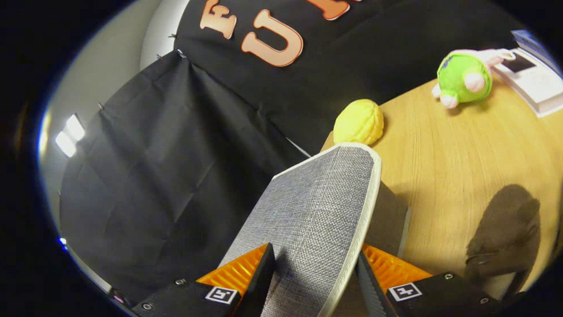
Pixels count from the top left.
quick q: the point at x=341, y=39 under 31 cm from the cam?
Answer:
no
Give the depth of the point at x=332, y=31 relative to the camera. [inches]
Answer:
20.8 in
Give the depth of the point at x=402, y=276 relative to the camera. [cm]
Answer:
6.8 cm
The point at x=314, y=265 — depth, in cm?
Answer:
11.0 cm
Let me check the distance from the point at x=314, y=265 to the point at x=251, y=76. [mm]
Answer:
1023 mm
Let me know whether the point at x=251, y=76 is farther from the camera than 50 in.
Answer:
no
